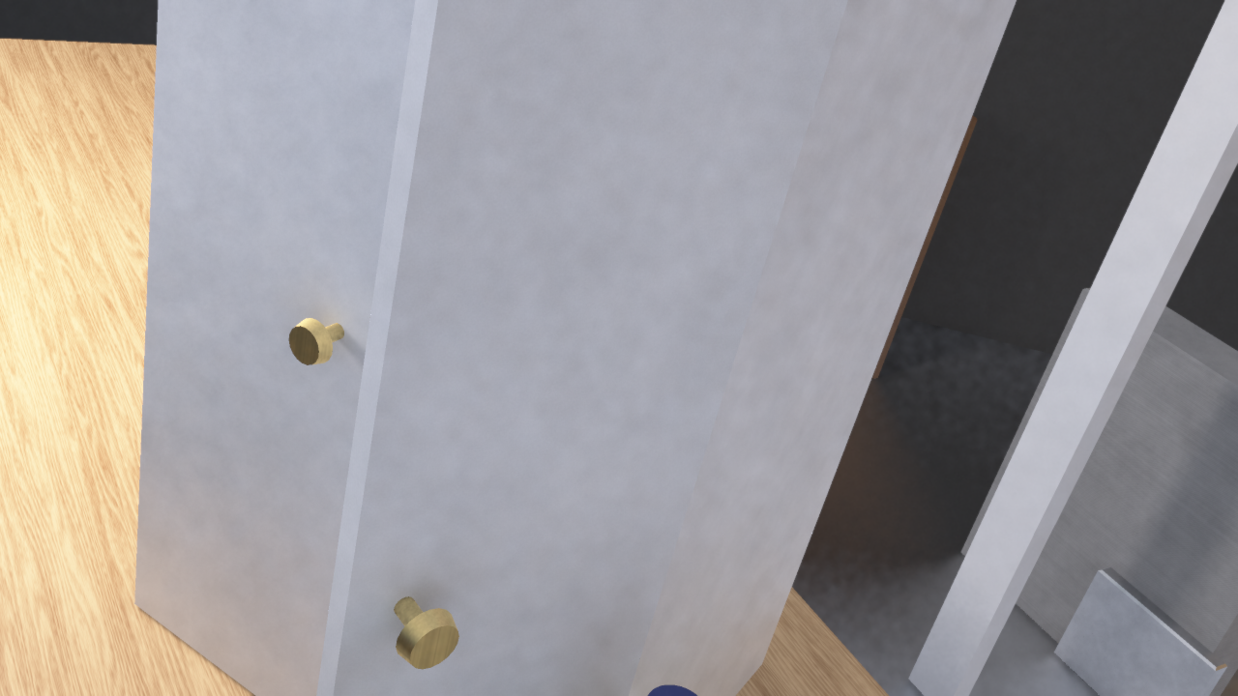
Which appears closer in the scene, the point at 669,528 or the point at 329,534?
the point at 669,528

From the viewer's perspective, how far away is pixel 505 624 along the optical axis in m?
0.599

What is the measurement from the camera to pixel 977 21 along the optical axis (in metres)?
0.718

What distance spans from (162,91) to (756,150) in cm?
40.7

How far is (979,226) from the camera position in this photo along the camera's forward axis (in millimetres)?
3255

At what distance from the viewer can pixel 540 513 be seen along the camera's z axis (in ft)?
1.866

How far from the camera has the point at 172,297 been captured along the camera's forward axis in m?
0.804

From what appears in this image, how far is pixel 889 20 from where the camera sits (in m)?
0.582

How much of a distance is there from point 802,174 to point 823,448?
34.7 centimetres

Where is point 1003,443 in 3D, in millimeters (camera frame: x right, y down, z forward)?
(912, 226, 2916)

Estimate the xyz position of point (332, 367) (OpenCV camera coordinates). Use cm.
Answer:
(-17.3, 1.2, 74.3)

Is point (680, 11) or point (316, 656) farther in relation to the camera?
point (316, 656)

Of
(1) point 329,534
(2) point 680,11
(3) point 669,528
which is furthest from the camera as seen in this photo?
(1) point 329,534

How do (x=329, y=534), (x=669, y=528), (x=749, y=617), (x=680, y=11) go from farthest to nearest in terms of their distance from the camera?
(x=749, y=617) → (x=329, y=534) → (x=669, y=528) → (x=680, y=11)

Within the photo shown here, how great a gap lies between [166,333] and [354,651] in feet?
1.196

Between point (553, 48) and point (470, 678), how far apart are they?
0.322 metres

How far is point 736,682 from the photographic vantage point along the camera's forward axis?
99.5cm

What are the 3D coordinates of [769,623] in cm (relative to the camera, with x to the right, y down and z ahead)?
(12.3, 22.5, 100.3)

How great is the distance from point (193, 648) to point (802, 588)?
1516 millimetres

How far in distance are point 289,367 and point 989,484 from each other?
224.7cm

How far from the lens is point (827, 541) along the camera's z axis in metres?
2.416

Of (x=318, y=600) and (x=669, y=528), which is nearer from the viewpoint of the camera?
(x=669, y=528)

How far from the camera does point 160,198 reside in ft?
2.555
